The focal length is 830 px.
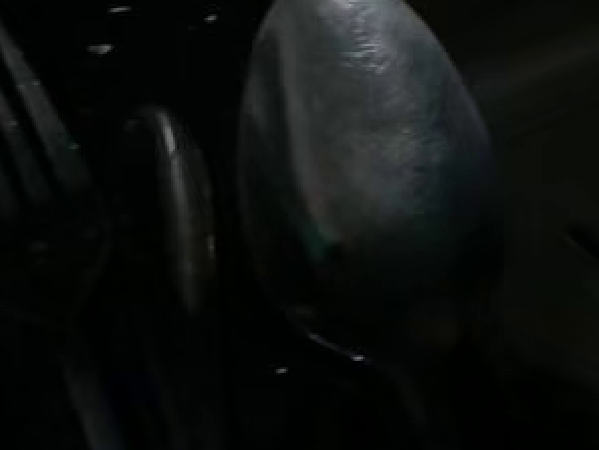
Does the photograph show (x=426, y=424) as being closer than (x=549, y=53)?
Yes

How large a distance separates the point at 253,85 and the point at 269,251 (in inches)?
0.98

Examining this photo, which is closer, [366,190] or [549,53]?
[366,190]

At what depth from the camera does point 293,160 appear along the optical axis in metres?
0.114

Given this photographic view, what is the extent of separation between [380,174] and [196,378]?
4.5 centimetres

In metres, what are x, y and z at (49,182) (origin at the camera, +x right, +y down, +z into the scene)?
(-0.045, -0.008, 0.154)

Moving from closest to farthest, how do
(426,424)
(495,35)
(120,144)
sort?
(426,424) → (120,144) → (495,35)

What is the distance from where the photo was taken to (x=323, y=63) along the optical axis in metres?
0.114

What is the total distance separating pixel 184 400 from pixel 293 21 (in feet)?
0.193

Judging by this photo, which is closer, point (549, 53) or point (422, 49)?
point (422, 49)

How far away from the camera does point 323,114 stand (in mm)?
112

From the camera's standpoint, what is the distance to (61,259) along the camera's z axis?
14.4 centimetres

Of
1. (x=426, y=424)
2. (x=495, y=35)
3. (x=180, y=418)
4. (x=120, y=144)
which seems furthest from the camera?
(x=495, y=35)

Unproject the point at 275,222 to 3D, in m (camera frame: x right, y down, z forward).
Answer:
(-0.003, 0.000, 0.116)

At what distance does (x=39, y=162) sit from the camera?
157 millimetres

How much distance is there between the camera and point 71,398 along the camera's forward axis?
0.128m

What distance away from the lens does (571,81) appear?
41.7cm

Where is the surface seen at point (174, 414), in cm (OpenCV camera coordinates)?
(-1.9, 2.9, 12.5)

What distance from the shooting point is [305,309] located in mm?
114

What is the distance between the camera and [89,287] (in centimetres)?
14.0
